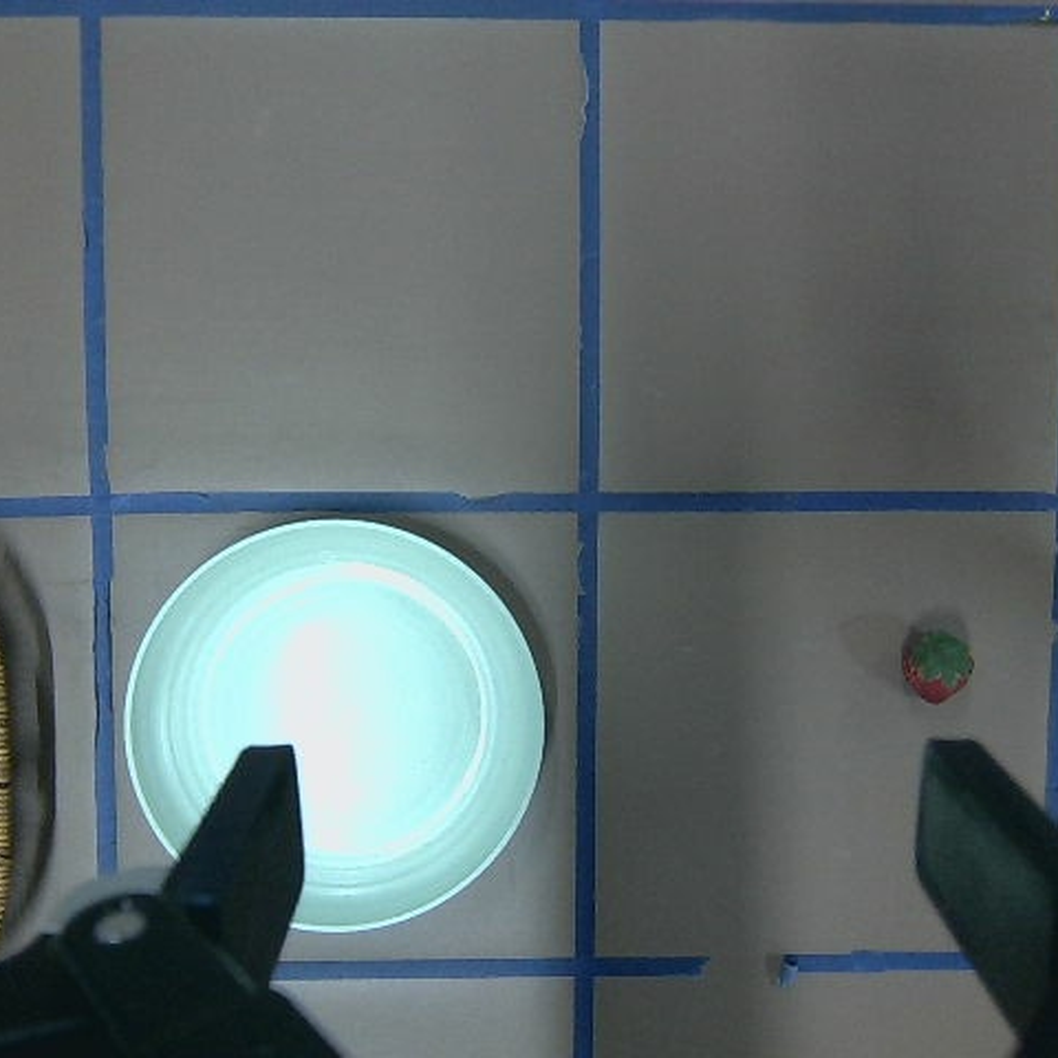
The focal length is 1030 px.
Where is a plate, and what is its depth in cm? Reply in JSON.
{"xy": [342, 640], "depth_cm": 50.2}
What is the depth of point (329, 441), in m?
0.50
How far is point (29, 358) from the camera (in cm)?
49.8
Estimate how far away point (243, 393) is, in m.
0.50
